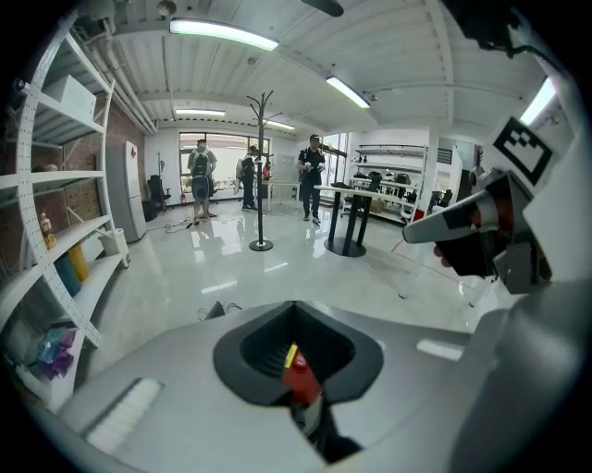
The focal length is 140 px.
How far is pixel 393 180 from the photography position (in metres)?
2.75

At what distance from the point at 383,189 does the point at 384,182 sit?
1.41 m

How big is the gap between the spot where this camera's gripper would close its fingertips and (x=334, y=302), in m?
0.91

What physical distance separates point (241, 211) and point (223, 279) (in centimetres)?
249.6

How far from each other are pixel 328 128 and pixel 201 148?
410.3 centimetres

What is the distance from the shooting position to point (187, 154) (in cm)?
348.1

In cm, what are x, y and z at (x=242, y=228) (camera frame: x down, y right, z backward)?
(-14.1, -84.8, -210.9)

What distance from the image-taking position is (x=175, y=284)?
2.881ft

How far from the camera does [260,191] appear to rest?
135.4 cm

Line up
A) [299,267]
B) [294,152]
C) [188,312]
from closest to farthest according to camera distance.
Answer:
[188,312], [299,267], [294,152]

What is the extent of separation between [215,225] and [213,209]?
4.940ft

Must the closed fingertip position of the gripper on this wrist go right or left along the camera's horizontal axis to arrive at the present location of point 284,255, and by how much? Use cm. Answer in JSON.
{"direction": "left", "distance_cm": 13.8}

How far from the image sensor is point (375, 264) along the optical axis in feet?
4.42

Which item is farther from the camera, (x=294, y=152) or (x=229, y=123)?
(x=294, y=152)

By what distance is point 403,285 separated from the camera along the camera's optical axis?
103.0cm

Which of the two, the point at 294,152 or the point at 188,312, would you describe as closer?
the point at 188,312

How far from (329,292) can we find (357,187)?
3479 millimetres

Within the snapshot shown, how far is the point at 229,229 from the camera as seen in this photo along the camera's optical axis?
205.1 cm

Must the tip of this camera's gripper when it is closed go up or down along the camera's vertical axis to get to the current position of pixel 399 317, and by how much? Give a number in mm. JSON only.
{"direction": "down", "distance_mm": 482}

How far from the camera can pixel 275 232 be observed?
2.05 meters

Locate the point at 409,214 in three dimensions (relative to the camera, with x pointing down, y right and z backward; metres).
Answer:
(-0.508, 2.482, -2.597)

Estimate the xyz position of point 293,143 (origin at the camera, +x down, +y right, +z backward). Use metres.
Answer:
(-3.903, -0.136, -5.163)

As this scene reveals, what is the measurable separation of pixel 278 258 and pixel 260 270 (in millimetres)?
255

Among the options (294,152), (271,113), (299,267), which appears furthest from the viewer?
(294,152)

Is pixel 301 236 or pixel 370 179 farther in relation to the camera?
pixel 370 179

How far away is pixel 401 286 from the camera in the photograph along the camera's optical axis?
1017 mm

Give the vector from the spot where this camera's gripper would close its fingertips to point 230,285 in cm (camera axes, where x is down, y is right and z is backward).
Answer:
(31.1, -50.6, -85.8)
